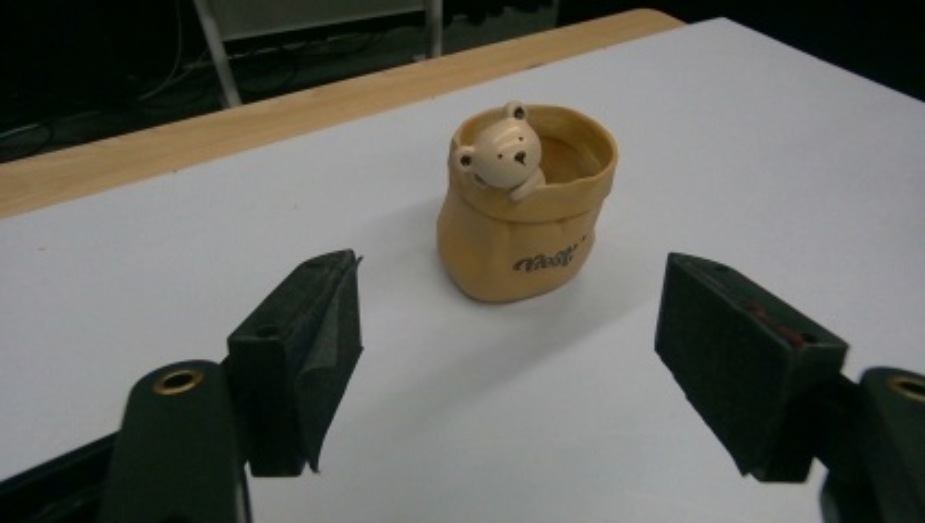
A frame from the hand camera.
Q1. Looking at the picture, what's the actual width of the tan ceramic bear cup at x=526, y=201?
A1. Looks like 7.4 cm.

Q2. How far is the tan ceramic bear cup at x=526, y=201 from where the picture was taken?
A2. It's about 20.2 cm away.

Q3. How long is it, the tan ceramic bear cup at x=526, y=201?
A3. I'd say 10.4 cm.

